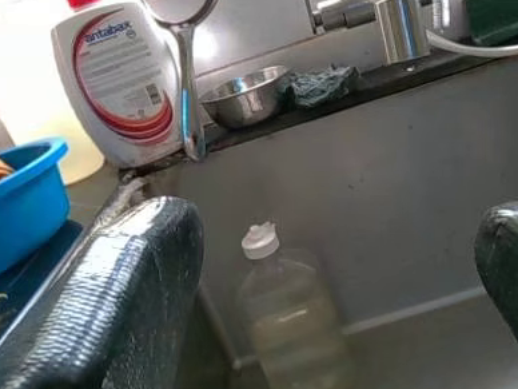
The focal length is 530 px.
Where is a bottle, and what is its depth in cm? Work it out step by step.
Location: (286, 305)
Edges: (245, 329), (328, 296)
Size in pixels = sqrt((328 - 245)^2 + (329 - 296)^2) = 89 px
Real size: about 7.8 cm
Distance from the camera = focal length * real size / size in pixels = 530 * 7.8 / 89 = 46.4 cm
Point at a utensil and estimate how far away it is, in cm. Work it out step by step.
Location: (242, 103)
Edges: (208, 113), (279, 89)
Size in pixels = sqrt((279 - 208)^2 + (113 - 89)^2) = 75 px
Real size: about 6.5 cm
Distance from the camera = focal length * real size / size in pixels = 530 * 6.5 / 75 = 45.9 cm
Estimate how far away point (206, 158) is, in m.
0.461
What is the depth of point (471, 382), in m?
0.441
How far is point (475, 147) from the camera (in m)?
0.475
